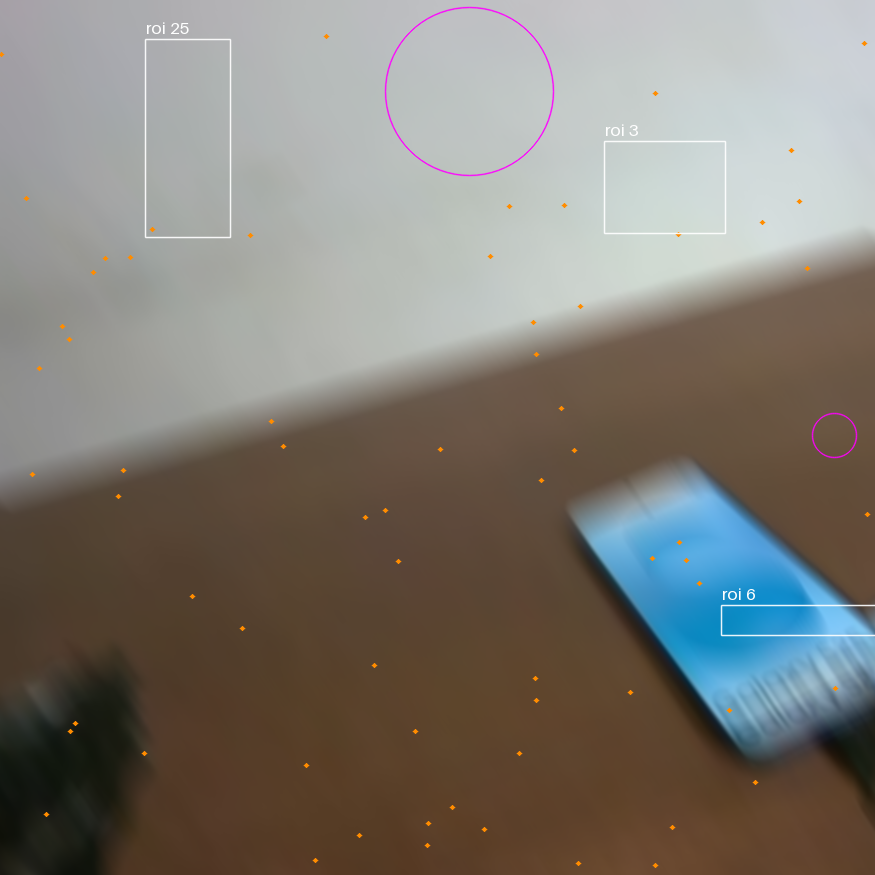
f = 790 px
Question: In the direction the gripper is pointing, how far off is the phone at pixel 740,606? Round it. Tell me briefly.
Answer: Around 19 centimetres forward.

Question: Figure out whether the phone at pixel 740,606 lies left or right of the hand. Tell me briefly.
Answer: Should be right.

